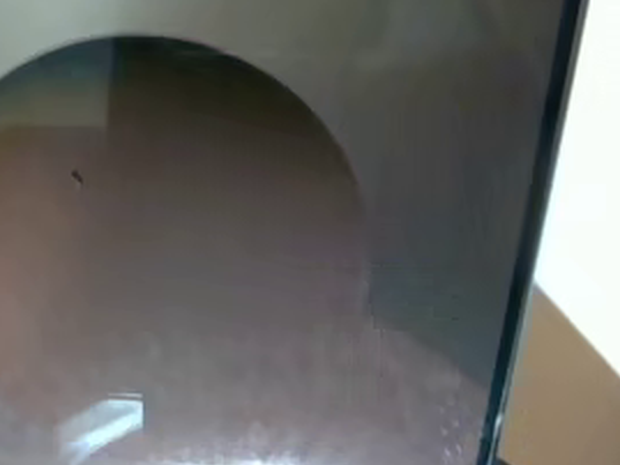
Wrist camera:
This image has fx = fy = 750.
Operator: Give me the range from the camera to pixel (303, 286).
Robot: About 0.085 m.
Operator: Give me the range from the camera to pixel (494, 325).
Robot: About 0.090 m.
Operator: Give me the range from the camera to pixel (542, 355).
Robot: About 1.038 m.
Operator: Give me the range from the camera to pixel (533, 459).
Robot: About 0.991 m.
